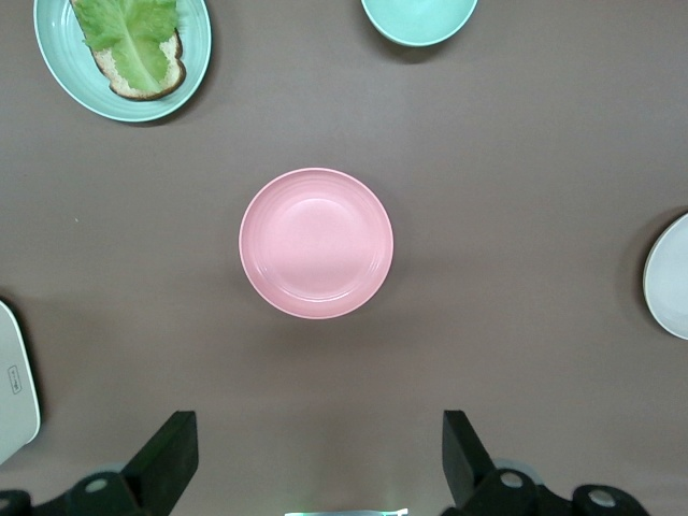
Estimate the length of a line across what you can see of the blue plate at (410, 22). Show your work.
Physical size ~ 10.4 cm
Edges: (372, 23), (464, 23)
Size in the image = 464 - 372 = 92 px
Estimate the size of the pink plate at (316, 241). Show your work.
Physical size ~ 19.7 cm
Edges: (241, 231), (392, 256)
Size in the image = sqrt((392 - 241)**2 + (256 - 231)**2) = 153 px
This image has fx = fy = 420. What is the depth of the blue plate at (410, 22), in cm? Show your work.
Depth = focal length * physical size / size in the image = 420 * 10.4 / 92 = 47.5 cm
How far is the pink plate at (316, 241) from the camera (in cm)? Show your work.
Depth = focal length * physical size / size in the image = 420 * 19.7 / 153 = 54.1 cm
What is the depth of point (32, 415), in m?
0.572
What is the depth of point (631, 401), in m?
0.623
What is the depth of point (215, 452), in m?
0.624
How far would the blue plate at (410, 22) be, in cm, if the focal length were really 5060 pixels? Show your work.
Depth = focal length * physical size / size in the image = 5060 * 10.4 / 92 = 572.0 cm
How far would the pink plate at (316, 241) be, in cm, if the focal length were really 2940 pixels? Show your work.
Depth = focal length * physical size / size in the image = 2940 * 19.7 / 153 = 378.5 cm
